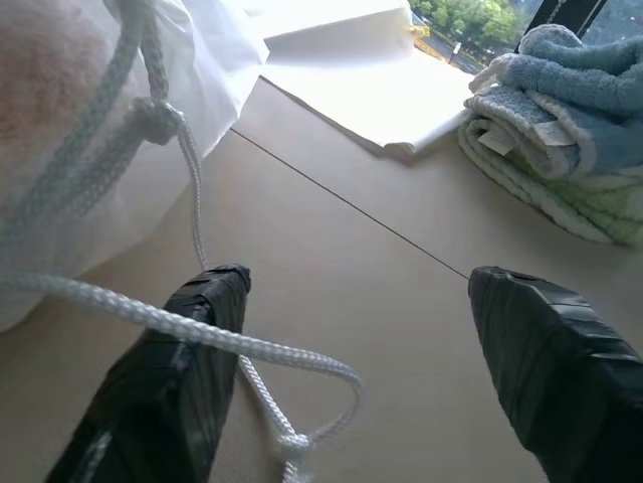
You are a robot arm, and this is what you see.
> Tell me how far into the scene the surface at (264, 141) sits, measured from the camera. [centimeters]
31.2 centimeters.
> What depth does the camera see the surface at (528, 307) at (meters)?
0.075 meters.
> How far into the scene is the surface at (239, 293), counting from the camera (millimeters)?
94 millimeters.
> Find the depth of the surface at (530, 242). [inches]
12.4 inches.
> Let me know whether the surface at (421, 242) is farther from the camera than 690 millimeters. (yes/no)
No.
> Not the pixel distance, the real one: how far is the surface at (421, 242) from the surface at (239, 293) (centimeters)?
20.2 centimeters.
